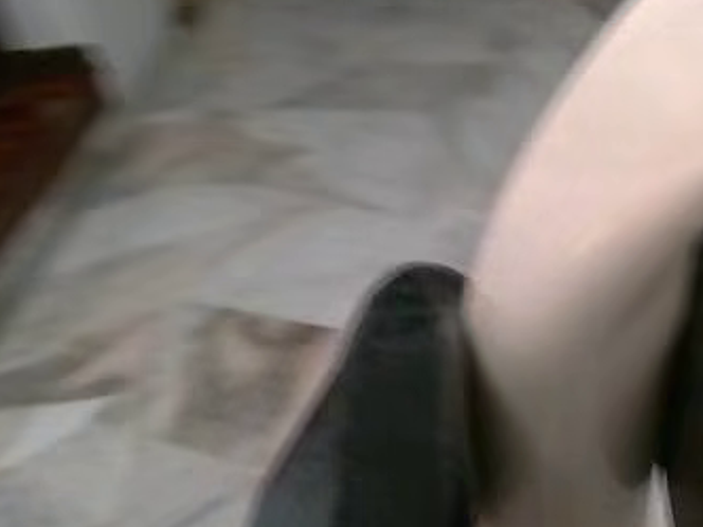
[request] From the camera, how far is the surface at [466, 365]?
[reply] 7.4 cm
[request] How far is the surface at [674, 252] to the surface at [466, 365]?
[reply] 2.1 cm
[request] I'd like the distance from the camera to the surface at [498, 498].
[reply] 8.2 cm
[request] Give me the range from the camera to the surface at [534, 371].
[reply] 7.0 cm
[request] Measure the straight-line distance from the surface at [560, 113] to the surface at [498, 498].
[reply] 3.8 cm
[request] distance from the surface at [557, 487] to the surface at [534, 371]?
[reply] 1.5 cm
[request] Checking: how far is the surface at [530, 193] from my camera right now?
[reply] 7.0 cm
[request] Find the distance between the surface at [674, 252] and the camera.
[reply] 6.2 cm
